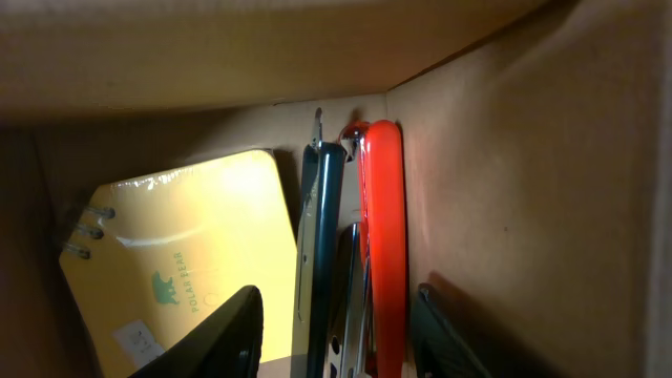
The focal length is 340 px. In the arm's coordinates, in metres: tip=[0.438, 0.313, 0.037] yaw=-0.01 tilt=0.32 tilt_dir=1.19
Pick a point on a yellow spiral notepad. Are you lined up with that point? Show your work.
Yellow spiral notepad: at (190, 225)
Going straight down, the gripper lands at: (325, 282)
Gap right in the picture: about -0.047 m
Gap up in the picture: about 0.018 m
Picture right, in the arm's axes = (cos(yaw), sin(yaw)) = (cos(-0.01), sin(-0.01)) = (1.000, -0.010)
Picture up, in the arm's axes = (-sin(yaw), cos(yaw)) = (0.010, 1.000)
Move = gap right * picture right + gap up * picture up = -0.047 * (1.000, -0.010) + 0.018 * (0.010, 1.000) = (-0.047, 0.018) m
Goal = tip + move = (0.438, 0.313) + (-0.047, 0.018) = (0.391, 0.331) m
Distance to move = sqrt((-0.047)^2 + 0.018^2) = 0.050 m
Lined up (within 0.02 m)? 0.050 >= 0.02, so no
